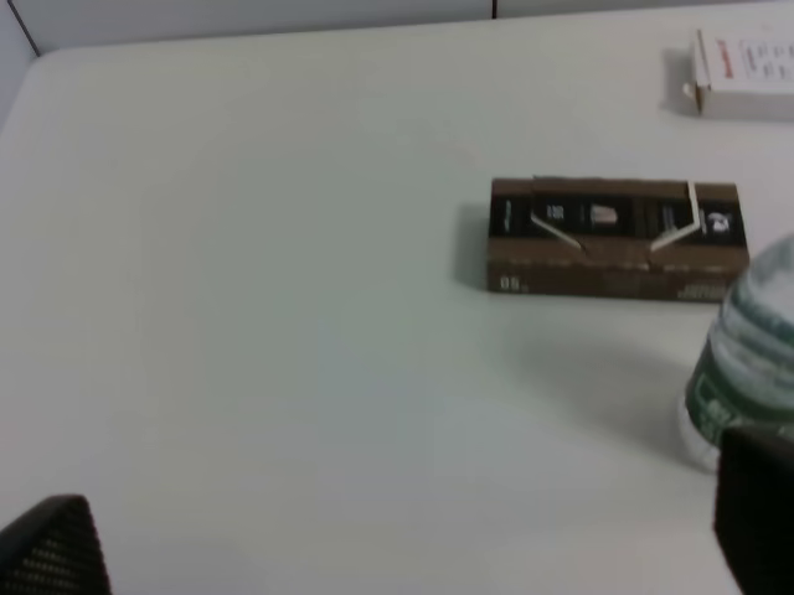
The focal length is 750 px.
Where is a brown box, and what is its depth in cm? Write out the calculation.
Location: (617, 239)
Edge pixels: (488, 231), (747, 244)
Size in pixels = sqrt((747 - 488)^2 + (244 - 231)^2) = 259 px
Actual size ≈ 15.0 cm
Distance = focal length * actual size / size in pixels = 750 * 15.0 / 259 = 43.4 cm
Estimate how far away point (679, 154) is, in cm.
54.2
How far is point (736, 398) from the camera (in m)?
0.337
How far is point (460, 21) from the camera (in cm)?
66.4
